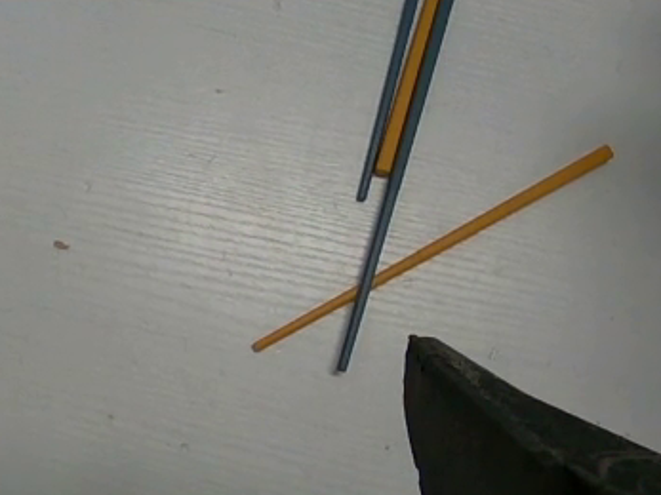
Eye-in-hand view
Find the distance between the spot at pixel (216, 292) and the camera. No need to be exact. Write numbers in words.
Thirty-three centimetres.

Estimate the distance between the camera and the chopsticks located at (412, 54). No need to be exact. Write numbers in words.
Thirty-six centimetres.

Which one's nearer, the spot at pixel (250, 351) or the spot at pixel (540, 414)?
The spot at pixel (540, 414).

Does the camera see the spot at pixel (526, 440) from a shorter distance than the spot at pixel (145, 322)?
Yes.

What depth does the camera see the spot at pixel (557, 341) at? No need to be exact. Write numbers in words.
Thirty-five centimetres.

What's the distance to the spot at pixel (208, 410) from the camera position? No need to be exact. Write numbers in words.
Thirty-two centimetres.

